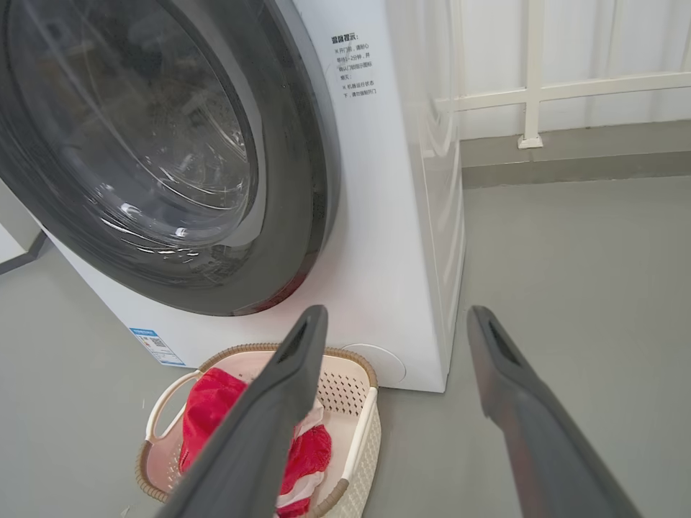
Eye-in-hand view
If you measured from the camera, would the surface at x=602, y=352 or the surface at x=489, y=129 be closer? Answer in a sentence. That would be the surface at x=602, y=352.
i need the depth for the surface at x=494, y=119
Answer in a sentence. It's 114.8 centimeters away.
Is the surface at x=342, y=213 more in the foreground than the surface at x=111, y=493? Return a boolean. True
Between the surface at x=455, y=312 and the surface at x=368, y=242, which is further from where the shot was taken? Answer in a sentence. The surface at x=455, y=312 is further away.
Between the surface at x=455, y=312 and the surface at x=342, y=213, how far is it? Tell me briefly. Just about 37.4 centimeters.
